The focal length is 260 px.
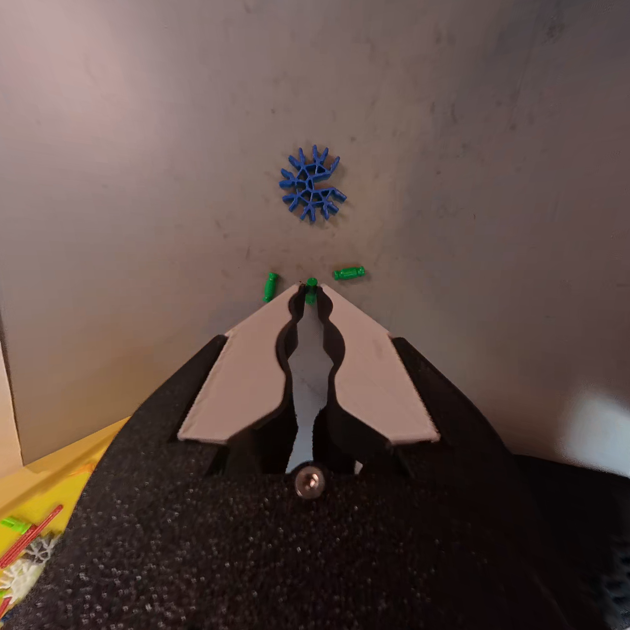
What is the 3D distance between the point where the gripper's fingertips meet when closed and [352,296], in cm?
2.5

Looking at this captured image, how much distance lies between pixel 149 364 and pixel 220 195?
11.2 cm

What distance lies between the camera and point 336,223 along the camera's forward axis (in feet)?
0.503

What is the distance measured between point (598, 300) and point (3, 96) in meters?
0.354

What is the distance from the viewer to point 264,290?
159 millimetres

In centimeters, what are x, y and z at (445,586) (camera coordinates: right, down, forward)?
(2.0, 4.1, 4.0)

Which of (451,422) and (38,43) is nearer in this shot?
(451,422)

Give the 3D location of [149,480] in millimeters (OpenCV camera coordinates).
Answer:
(-35, 35, 56)

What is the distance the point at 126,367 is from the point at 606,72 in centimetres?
32.0

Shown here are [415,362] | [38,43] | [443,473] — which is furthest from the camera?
[38,43]

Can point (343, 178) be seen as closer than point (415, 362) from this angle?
No

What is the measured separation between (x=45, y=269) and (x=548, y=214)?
0.294m

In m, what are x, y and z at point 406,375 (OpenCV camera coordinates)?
(0.028, 0.019, 0.081)

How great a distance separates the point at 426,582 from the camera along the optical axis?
4.0 centimetres

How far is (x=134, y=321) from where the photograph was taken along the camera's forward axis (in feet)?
0.524

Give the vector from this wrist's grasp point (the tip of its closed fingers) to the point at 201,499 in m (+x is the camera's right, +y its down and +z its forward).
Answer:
(-0.021, 0.049, -0.103)

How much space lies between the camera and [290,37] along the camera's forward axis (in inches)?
5.29

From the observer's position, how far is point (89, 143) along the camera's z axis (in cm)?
14.0

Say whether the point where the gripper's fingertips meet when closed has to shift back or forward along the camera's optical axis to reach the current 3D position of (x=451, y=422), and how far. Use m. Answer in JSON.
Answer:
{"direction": "back", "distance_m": 0.085}

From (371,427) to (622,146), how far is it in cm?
21.8

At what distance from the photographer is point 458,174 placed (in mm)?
150

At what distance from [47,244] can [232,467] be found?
177 millimetres

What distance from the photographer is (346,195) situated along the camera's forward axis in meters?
0.150

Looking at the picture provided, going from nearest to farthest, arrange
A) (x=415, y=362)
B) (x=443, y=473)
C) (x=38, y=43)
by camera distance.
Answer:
1. (x=443, y=473)
2. (x=415, y=362)
3. (x=38, y=43)

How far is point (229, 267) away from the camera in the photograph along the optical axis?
0.156 meters

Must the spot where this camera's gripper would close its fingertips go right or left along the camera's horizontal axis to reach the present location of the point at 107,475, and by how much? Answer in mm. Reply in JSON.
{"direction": "left", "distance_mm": 44}
